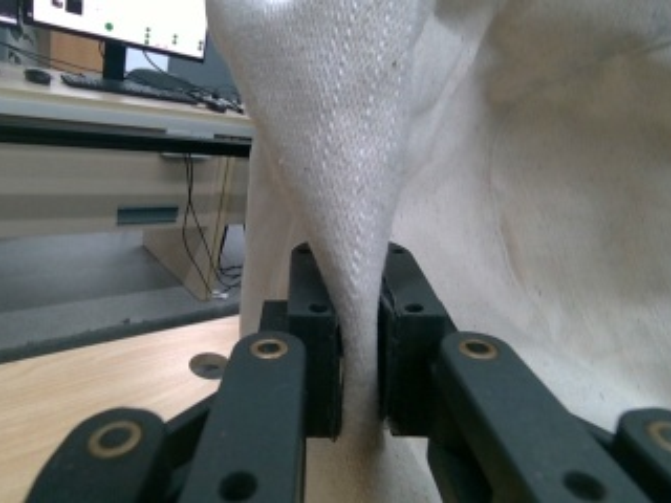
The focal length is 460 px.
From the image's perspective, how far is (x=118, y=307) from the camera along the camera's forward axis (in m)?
1.584

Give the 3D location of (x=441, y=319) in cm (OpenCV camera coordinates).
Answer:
(1.8, 1.2, 7.8)

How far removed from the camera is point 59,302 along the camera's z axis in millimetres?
1507

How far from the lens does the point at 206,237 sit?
67.55 inches

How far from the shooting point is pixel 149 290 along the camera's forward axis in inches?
68.50

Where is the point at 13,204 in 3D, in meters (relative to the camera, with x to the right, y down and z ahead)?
(-0.913, -0.134, 1.217)

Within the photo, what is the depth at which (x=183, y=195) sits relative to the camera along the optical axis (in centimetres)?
157.4

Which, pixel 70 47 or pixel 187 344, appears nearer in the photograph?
pixel 187 344

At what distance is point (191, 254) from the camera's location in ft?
5.735

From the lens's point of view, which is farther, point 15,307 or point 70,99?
point 15,307

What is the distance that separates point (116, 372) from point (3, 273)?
1.500 meters

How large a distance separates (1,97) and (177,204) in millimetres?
614

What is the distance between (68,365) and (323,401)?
1.549ft

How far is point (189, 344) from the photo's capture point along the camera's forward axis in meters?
0.538

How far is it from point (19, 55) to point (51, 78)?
43.9 cm

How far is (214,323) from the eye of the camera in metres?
0.593

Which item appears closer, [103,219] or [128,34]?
[103,219]
